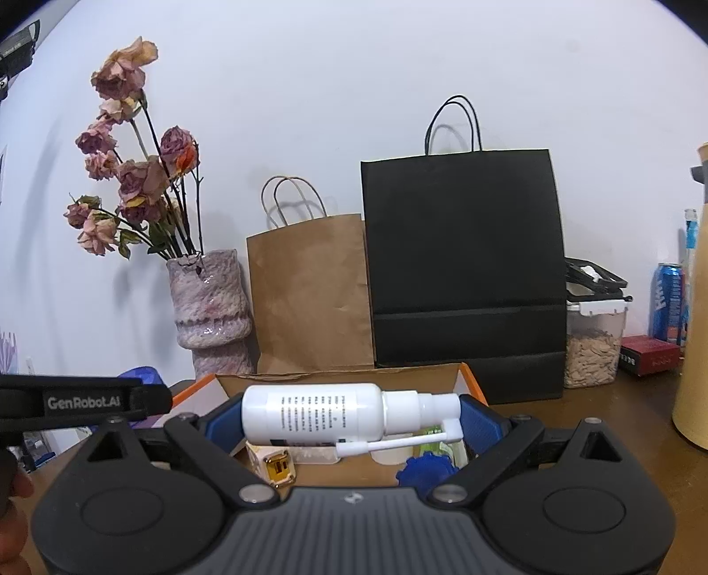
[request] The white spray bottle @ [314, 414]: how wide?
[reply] 29mm
